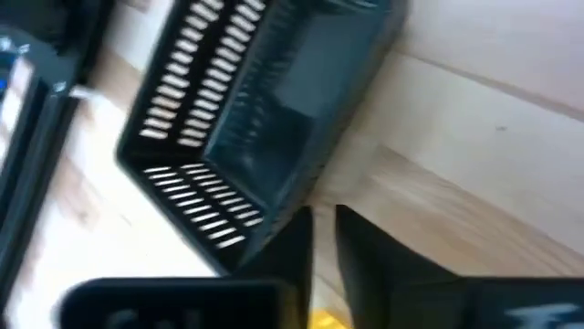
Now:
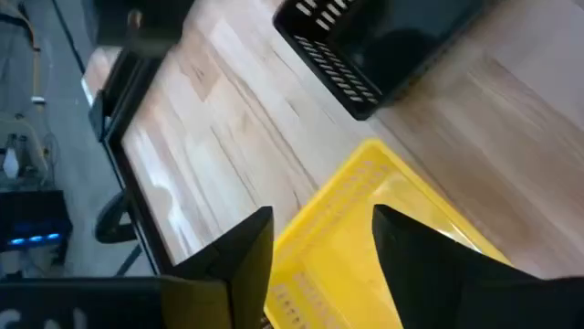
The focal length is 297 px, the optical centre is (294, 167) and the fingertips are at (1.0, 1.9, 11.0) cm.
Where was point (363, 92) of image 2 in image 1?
[246, 222]
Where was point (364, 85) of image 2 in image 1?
[251, 206]
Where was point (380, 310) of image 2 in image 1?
out of view
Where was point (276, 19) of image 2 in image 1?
[118, 157]
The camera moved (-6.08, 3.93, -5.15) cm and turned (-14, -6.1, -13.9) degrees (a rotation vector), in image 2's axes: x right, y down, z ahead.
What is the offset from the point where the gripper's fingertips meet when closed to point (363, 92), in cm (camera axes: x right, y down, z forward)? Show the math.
Match in image 1: (246, 222)
Lens distortion: small
Corrected for the turn = (246, 222) rotated by (14, 6.1, 13.9) degrees = (275, 140)
Disparity in x = 275 - 363 = -88 px
Pixels from centre = 275 - 294 = -19 px
Depth = (focal length × move right - pixels from centre × move ahead) / disparity = (297 × (-6.08) - (-19) × (-5.15)) / (-88) = (-1805.76 - 97.85) / (-88) = -1903.61 / (-88) = 21.6 cm
Right of the camera = (x - centre x) × depth / focal length = (363 - 294) × 21.6 / 297 = 5.0 cm
Down from the camera = (y - centre y) × depth / focal length = (92 - 167) × 21.6 / 297 = -5.5 cm
From the fingertips = (right, down, depth) - fingertips = (5.0, -5.5, 21.6) - (1.0, 1.9, 11.0) = (4.0, -7.4, 10.6) cm
If I closed now, would that point be between the fingertips? no
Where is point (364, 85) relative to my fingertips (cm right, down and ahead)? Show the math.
Match in image 1: (251, 206)
Lens distortion: small
Corrected for the turn = (251, 206) rotated by (14, 6.1, 13.9) degrees = (283, 126)
Disparity in x = 283 - 364 = -81 px
Pixels from centre = 283 - 294 = -11 px
Depth = (focal length × move right - pixels from centre × move ahead) / disparity = (297 × (-6.08) - (-11) × (-5.15)) / (-81) = (-1805.76 - 56.65) / (-81) = -1862.41 / (-81) = 23.0 cm
Right of the camera = (x - centre x) × depth / focal length = (364 - 294) × 23.0 / 297 = 5.4 cm
Down from the camera = (y - centre y) × depth / focal length = (85 - 167) × 23.0 / 297 = -6.4 cm
From the fingertips = (right, down, depth) - fingertips = (5.4, -6.4, 23.0) - (1.0, 1.9, 11.0) = (4.4, -8.3, 12.0) cm
If I closed now, would that point be between the fingertips? no
